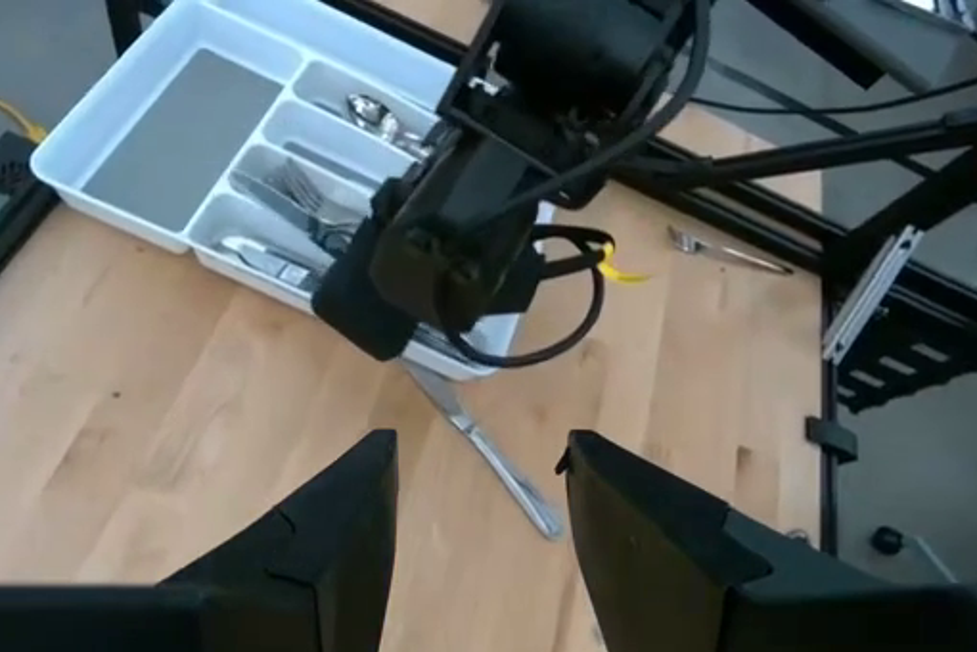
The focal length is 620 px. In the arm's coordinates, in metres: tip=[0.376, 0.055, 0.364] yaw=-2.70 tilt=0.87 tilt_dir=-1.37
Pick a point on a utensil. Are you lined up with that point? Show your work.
Utensil: at (435, 386)
Spot straight below the gripper: (307, 622)
Gap right in the picture ≈ 0.089 m
Gap up in the picture ≈ 0.183 m
Picture right, in the arm's axes = (cos(yaw), sin(yaw)) = (cos(-2.70), sin(-2.70)) = (-0.904, -0.427)
Picture up, in the arm's axes = (-sin(yaw), cos(yaw)) = (0.427, -0.904)
Move = gap right × picture right + gap up × picture up = 0.089 × (-0.904, -0.427) + 0.183 × (0.427, -0.904) = (-0.002, -0.203) m
New position = tip + move = (0.376, 0.055) + (-0.002, -0.203) = (0.374, -0.148) m
Length of the move = √((-0.002)² + (-0.203)²) = 0.203 m
Lined up (within 0.02 m)? 0.203 ≥ 0.02, so no
